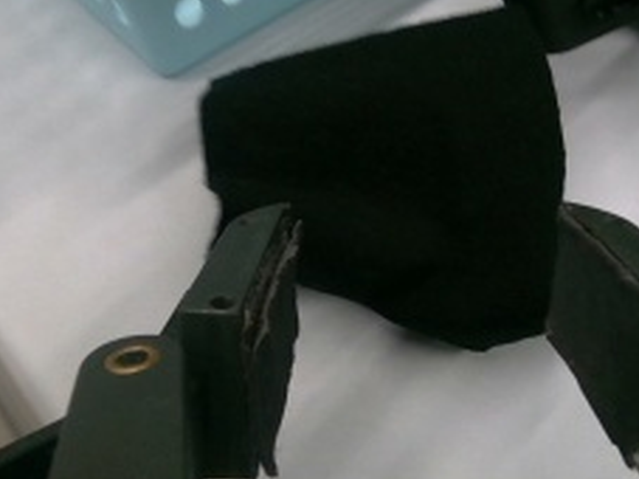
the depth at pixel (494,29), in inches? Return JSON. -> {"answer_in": 5.7}
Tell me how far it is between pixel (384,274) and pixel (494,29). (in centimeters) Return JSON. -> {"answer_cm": 6.5}
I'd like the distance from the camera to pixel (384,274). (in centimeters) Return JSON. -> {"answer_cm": 14.2}
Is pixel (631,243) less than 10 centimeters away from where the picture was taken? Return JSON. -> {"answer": true}
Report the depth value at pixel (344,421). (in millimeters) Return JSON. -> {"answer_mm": 138}
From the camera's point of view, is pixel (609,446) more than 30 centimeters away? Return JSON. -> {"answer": false}
